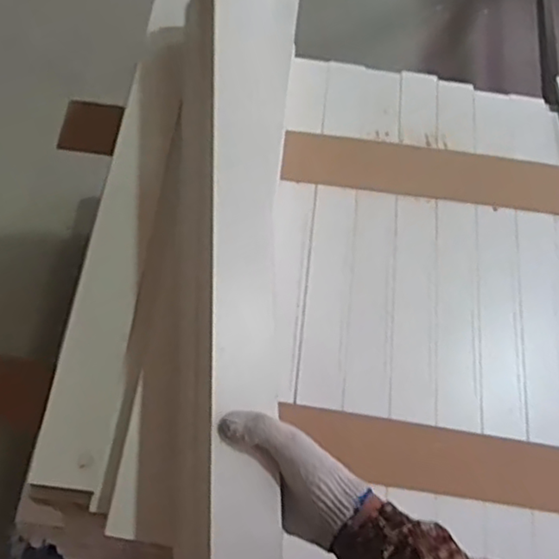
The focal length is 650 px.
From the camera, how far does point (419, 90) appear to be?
1040mm

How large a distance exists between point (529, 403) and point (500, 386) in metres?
0.040

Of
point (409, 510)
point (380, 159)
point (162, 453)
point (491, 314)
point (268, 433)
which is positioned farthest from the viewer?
point (380, 159)

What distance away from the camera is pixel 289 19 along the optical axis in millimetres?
961

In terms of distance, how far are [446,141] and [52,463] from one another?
28.94 inches

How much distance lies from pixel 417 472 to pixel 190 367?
34.6 cm

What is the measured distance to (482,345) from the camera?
0.851 meters

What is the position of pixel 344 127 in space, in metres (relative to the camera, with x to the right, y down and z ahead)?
(0.099, -0.228, 1.011)

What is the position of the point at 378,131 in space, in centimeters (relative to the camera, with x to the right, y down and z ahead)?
(15.1, -22.0, 100.6)

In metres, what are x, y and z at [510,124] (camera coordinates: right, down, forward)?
(0.358, -0.236, 1.032)

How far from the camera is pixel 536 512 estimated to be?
0.749m

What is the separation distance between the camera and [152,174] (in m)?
0.718

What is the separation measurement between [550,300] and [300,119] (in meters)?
0.452

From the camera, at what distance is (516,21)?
5.958ft

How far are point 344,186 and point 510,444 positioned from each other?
1.414 ft

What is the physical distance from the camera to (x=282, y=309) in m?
0.841

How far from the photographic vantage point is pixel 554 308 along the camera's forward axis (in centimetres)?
87.8

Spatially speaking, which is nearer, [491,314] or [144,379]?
[144,379]

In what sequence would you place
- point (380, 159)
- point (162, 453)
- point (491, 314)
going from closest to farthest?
point (162, 453) < point (491, 314) < point (380, 159)

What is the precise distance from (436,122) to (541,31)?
900 mm

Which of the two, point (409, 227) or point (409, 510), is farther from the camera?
point (409, 227)

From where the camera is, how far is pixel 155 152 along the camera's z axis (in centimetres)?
73.1

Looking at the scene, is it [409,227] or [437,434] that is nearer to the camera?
[437,434]
